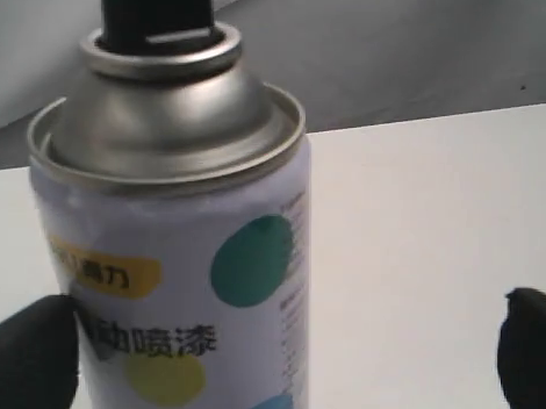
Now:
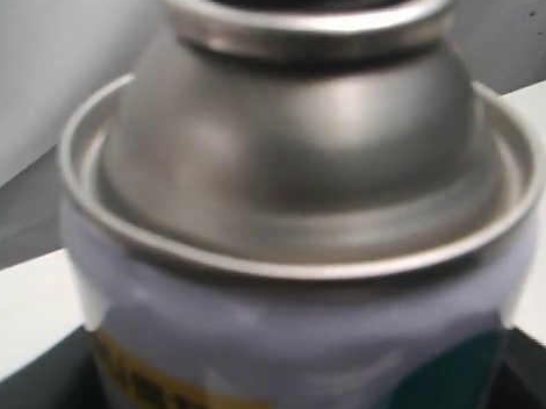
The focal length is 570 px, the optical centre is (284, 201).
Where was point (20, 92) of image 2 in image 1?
[7, 47]
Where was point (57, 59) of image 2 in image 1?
[53, 22]
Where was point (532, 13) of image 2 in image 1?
[528, 84]
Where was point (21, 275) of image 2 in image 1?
out of view
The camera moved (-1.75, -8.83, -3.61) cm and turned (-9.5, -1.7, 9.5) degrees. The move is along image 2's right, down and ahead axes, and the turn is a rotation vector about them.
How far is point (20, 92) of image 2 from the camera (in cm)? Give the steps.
In image 1: (7, 47)
Lens distortion: small
Without the rotation = (7, 47) rotated by (9.5, 1.7, -9.5) degrees = (-17, -7)
Disparity in y = -7 - 92 = -99 px
Pixels from centre = -7 - 201 = -208 px
Depth = (focal length * move down - pixels from centre * move ahead) / disparity = (570 * (-8.83) - (-208) * (-3.61)) / (-99) = (-5033.1 - 750.88) / (-99) = -5783.98 / (-99) = 58.4 cm
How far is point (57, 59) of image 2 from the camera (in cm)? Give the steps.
In image 1: (53, 22)
Lens distortion: small
Without the rotation = (53, 22) rotated by (9.5, 1.7, -9.5) degrees = (23, -42)
Disparity in y = -42 - 59 = -101 px
Pixels from centre = -42 - 201 = -243 px
Depth = (focal length * move down - pixels from centre * move ahead) / disparity = (570 * (-8.83) - (-243) * (-3.61)) / (-101) = (-5033.1 - 877.23) / (-101) = -5910.33 / (-101) = 58.5 cm
